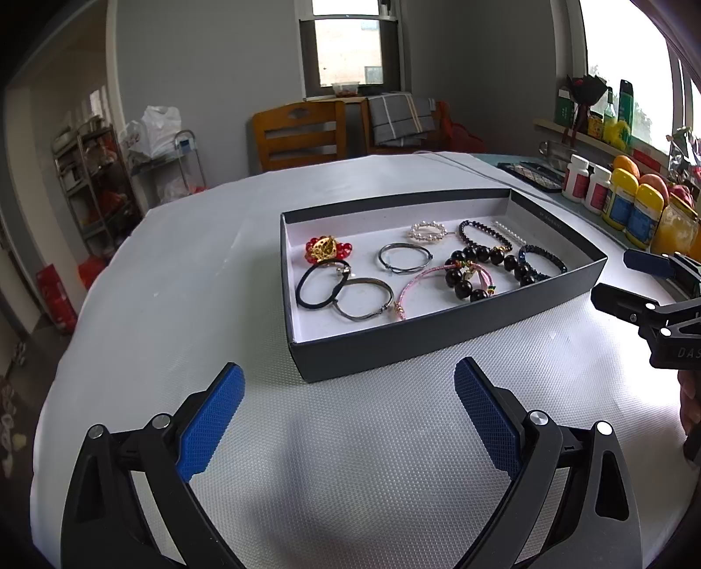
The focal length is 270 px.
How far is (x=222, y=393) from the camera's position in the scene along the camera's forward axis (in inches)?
3.31

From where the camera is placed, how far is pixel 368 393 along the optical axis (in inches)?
6.00

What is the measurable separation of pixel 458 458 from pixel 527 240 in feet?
0.859

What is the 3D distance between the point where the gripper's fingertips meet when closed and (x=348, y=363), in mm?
24

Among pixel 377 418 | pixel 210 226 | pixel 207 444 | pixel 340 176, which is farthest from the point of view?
pixel 340 176

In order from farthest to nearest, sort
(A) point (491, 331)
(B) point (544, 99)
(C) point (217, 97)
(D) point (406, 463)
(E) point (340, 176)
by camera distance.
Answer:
(C) point (217, 97) → (B) point (544, 99) → (E) point (340, 176) → (A) point (491, 331) → (D) point (406, 463)

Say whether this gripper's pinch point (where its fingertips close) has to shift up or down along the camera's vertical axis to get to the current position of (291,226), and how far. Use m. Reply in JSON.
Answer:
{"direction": "up", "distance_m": 0.099}

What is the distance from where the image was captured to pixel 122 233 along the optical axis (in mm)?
1713

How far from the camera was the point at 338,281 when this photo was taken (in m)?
0.231

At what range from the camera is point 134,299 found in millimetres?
236

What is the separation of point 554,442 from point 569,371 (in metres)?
0.140

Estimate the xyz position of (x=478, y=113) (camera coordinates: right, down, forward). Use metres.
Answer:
(0.643, -0.885, 1.027)

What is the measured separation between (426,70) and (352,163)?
1.021 meters

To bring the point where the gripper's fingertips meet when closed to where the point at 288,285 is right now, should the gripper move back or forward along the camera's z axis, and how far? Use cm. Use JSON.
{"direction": "forward", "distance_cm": 4.8}

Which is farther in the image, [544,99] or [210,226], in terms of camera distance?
[544,99]

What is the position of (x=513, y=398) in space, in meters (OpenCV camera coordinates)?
(0.054, 0.036, 0.072)

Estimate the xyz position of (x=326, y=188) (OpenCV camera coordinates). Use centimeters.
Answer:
(-4.0, -16.5, 41.9)

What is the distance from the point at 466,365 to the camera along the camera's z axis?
0.095 m

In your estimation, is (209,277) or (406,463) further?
(209,277)

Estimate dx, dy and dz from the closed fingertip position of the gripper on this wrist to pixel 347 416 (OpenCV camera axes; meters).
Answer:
(-0.001, 0.038, 0.011)

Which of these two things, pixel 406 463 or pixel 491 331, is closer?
pixel 406 463

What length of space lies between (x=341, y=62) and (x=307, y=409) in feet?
4.864

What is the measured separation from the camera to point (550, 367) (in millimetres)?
147

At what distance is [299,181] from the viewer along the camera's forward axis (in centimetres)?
46.5

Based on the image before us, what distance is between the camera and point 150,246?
332 mm

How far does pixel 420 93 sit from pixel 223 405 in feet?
4.875

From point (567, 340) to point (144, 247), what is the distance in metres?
0.537
